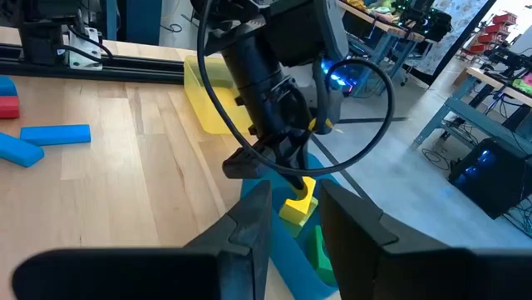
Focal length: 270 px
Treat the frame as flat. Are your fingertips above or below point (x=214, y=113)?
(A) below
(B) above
(A) below
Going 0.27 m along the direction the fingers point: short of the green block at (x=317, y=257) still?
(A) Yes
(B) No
(B) No
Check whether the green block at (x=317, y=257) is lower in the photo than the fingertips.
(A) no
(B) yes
(B) yes
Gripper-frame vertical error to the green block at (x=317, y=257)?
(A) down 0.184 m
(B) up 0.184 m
(A) down 0.184 m
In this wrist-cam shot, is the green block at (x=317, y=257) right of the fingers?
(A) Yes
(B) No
(A) Yes
